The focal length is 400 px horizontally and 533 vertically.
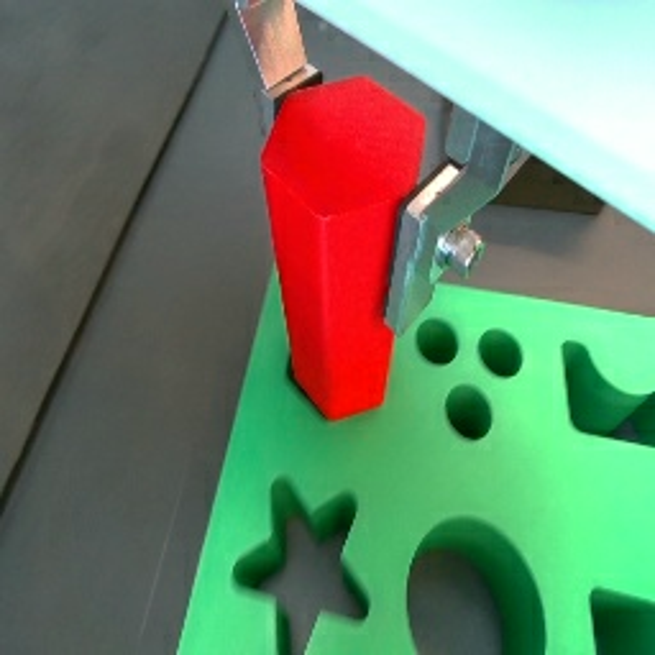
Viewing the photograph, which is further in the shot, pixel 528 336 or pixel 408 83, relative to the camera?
pixel 408 83

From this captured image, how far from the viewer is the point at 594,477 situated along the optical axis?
0.564 ft

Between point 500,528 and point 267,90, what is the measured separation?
0.516 ft

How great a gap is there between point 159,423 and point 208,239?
0.116m

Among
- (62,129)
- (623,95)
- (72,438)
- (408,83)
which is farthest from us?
(408,83)

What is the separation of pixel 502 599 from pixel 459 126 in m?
0.162

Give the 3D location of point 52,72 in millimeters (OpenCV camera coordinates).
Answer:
(-197, -143, 293)

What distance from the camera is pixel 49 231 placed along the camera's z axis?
0.895 ft

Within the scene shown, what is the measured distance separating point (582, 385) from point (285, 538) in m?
0.166

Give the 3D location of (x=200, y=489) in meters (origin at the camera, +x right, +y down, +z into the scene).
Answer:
(-0.068, 0.069, 0.229)

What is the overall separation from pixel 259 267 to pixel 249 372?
0.350ft

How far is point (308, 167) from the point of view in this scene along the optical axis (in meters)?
0.121

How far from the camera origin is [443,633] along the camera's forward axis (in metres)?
0.190

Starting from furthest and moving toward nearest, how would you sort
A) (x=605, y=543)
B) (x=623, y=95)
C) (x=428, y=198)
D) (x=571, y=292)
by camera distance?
(x=571, y=292)
(x=605, y=543)
(x=428, y=198)
(x=623, y=95)

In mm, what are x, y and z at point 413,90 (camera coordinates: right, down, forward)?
(88, -170, 378)

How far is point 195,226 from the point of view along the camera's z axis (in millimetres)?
316

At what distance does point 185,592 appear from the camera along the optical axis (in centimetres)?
20.7

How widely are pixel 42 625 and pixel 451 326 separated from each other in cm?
24.0

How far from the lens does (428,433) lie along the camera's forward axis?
184 mm

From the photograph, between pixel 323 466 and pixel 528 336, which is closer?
pixel 323 466

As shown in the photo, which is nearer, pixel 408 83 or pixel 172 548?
pixel 172 548

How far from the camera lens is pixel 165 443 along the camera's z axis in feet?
0.792

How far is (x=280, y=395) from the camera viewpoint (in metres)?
0.197
